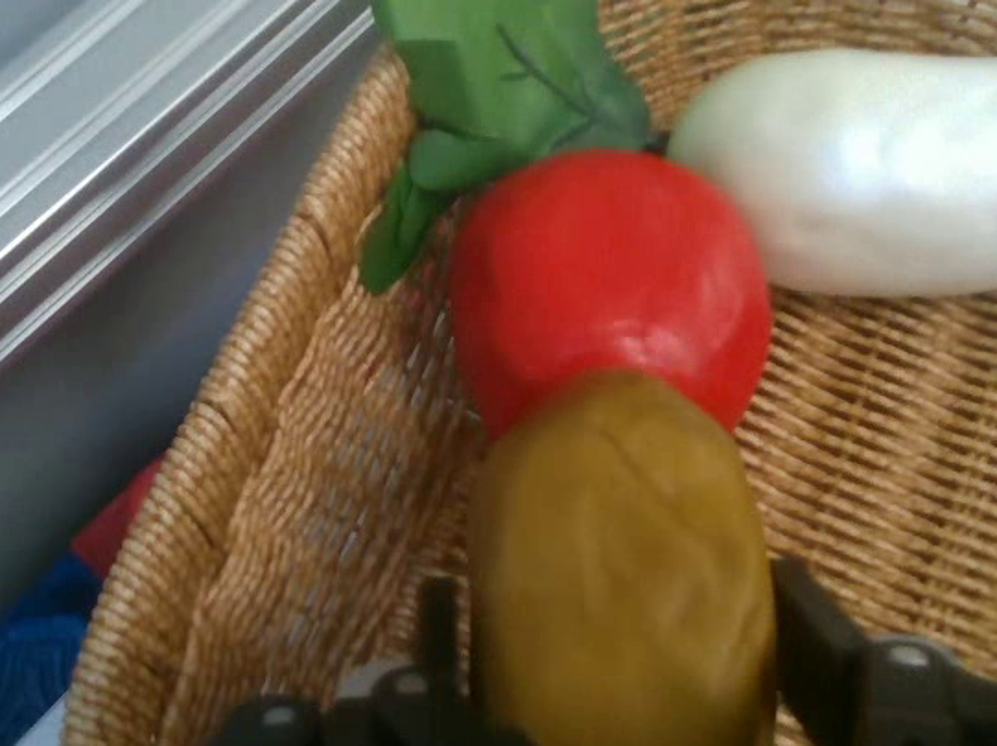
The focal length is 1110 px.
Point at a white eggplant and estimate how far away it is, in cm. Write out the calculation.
Position in the image: (856, 155)
Edges: (832, 48), (832, 293)
Span in pixels = 293 - 48 = 245 px
Physical span ≈ 5.4 cm
Distance = focal length · physical span / span in pixels = 1110 · 5.4 / 245 = 24.5 cm
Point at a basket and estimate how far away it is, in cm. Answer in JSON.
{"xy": [299, 514], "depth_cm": 24.2}
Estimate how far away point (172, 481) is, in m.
0.21
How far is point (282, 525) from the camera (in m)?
0.24
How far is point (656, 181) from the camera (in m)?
0.22
